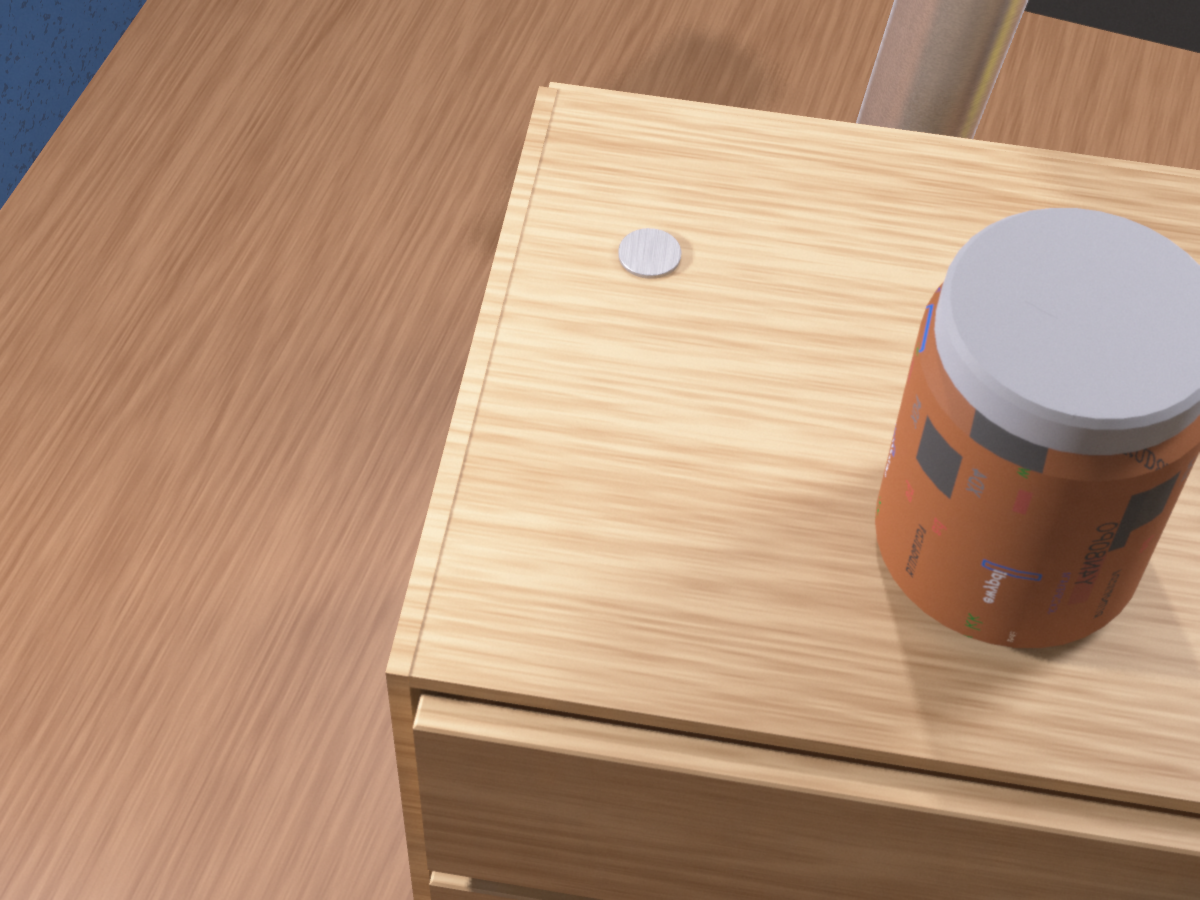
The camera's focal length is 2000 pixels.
What is the depth value of the jar seen at <1044, 427> (cm)?
Somewhere near 51 cm.
Give the 3D distance separating the coin seen at <649, 253> and the point at <506, 175>. Use cm.
The distance is about 51 cm.
does the coin seen at <649, 253> exceed 50 cm in distance from the camera
yes
Not the pixel distance, the real one: how far is the jar seen at <1044, 427> from the point at <845, 363> (cm)?
My estimate is 15 cm.
Tell me the distance from the camera to the point at <1055, 463>. Use cm.
Somewhere near 52 cm.
Depth of the point at <967, 154> from the viewer (cm)?
Roughly 72 cm from the viewpoint.
